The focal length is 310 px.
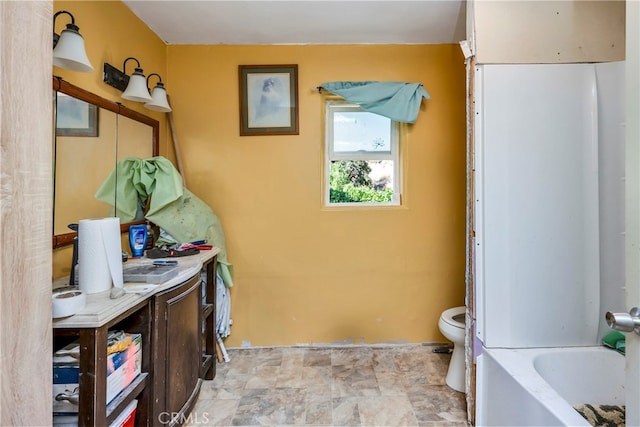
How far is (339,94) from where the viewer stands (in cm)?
224

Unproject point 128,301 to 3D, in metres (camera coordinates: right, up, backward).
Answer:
(-0.67, -0.31, -1.10)

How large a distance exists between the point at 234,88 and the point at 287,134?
20.5 inches

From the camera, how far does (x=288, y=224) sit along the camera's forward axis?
236 cm

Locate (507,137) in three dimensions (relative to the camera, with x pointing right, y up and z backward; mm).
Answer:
(897, 364, -1500)

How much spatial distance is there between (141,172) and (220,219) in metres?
0.70

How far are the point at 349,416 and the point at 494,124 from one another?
5.39 ft

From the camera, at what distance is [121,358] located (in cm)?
114

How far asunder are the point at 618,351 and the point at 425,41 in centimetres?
214

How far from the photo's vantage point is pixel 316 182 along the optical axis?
234 cm

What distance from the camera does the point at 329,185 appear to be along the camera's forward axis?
2410mm

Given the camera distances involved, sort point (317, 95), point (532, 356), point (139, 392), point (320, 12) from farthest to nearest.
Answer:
point (317, 95) → point (320, 12) → point (532, 356) → point (139, 392)

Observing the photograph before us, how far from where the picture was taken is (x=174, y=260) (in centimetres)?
162

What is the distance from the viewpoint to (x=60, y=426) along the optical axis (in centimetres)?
99

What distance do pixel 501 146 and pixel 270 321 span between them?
1900 mm

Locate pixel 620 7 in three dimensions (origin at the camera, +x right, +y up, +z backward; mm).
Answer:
(1447, 992, -1509)

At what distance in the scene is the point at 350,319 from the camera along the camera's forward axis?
93.4 inches

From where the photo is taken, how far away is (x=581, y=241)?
1.52 metres

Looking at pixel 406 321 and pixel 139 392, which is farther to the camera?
pixel 406 321

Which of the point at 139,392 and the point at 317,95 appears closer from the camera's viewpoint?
the point at 139,392

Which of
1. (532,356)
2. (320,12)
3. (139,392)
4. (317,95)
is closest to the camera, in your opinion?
(139,392)

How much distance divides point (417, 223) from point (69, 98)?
217cm

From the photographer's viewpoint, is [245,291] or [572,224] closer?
[572,224]
